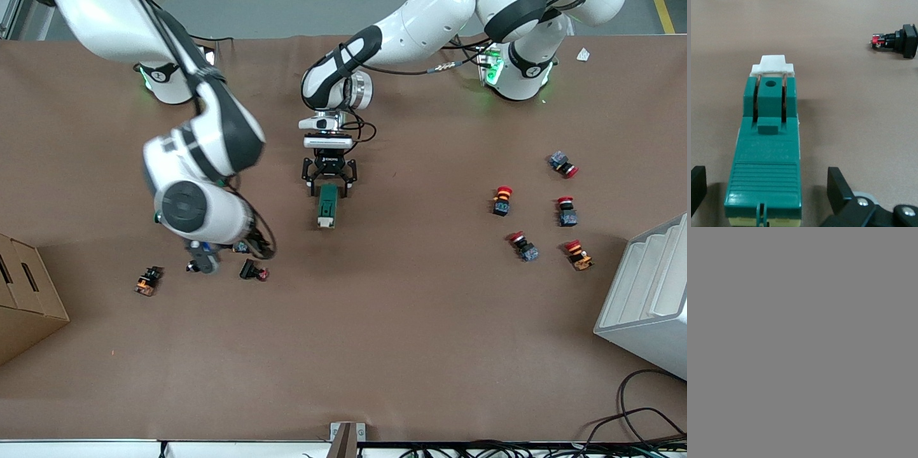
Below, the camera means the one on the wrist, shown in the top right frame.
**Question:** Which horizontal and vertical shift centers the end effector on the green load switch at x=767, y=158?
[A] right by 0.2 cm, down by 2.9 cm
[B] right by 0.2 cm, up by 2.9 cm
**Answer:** [B]

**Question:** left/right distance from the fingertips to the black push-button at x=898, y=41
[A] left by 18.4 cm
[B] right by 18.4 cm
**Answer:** [B]

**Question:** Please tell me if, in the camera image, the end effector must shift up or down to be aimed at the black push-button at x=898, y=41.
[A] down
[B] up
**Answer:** [B]

